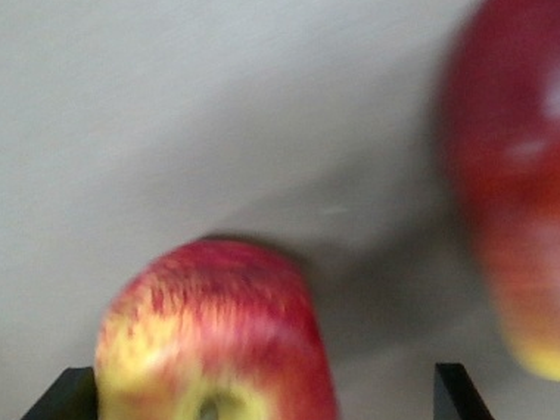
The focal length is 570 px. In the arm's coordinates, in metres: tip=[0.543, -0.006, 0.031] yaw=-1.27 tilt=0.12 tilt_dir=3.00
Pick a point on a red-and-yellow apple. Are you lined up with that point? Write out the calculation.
Red-and-yellow apple: pixel (215, 392)
Going straight down, the gripper lands at: (269, 378)
Error right in the image ≈ -0.012 m
Error up in the image ≈ 0.004 m
Image right, in the arm's axes = (cos(yaw), sin(yaw)) = (cos(-1.27), sin(-1.27)) = (0.296, -0.955)
Image up, in the arm's axes = (-sin(yaw), cos(yaw)) = (0.955, 0.296)
Move = error right * image right + error up * image up = -0.012 * (0.296, -0.955) + 0.004 * (0.955, 0.296) = (0.000, 0.013) m
Goal = tip + move = (0.543, -0.006) + (0.000, 0.013) = (0.543, 0.007) m
Length of the move = sqrt(0.000^2 + 0.013^2) = 0.013 m
Lined up (within 0.02 m)? 0.013 < 0.02, so yes
